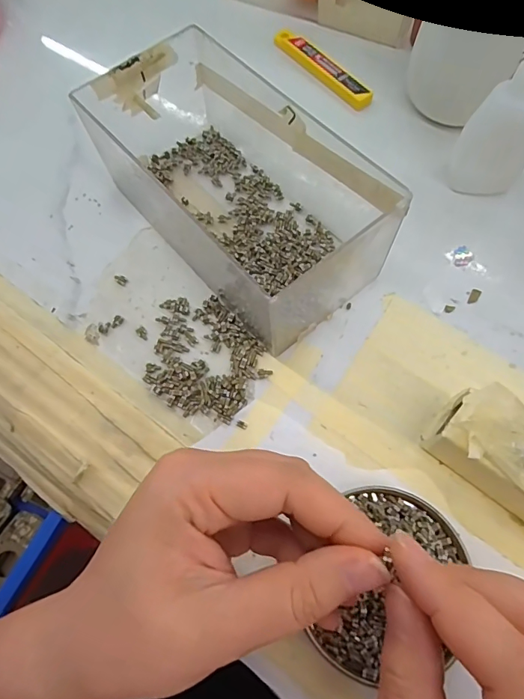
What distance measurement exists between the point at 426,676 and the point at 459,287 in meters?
0.20

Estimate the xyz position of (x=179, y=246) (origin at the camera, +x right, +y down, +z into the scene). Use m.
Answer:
(-0.053, -0.067, 0.288)

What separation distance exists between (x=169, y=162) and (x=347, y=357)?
18.7 centimetres

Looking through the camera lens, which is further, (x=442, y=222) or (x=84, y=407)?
(x=442, y=222)

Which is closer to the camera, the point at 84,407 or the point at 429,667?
the point at 429,667

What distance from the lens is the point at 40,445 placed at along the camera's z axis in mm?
239

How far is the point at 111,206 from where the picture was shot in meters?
0.31

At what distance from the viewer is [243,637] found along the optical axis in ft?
0.45

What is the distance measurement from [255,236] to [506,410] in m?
0.17

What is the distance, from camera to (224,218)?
11.54 inches

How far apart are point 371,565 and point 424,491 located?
92mm

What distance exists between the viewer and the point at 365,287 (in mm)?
271

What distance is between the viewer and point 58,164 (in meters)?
0.33

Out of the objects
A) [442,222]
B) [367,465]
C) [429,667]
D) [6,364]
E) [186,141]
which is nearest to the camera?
[429,667]

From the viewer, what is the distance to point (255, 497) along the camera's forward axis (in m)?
0.15

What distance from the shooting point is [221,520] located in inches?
5.88

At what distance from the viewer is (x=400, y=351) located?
0.26 metres

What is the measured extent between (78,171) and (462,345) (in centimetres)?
28.6

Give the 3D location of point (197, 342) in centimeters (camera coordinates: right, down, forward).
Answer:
(-3.8, -0.4, 26.4)

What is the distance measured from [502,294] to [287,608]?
0.716 feet

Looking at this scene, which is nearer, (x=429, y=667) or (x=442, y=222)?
(x=429, y=667)

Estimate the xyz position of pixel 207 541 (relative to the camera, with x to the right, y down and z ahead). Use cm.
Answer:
(-1.9, 6.6, 15.2)

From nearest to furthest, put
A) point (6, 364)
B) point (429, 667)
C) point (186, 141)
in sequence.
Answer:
point (429, 667) < point (6, 364) < point (186, 141)
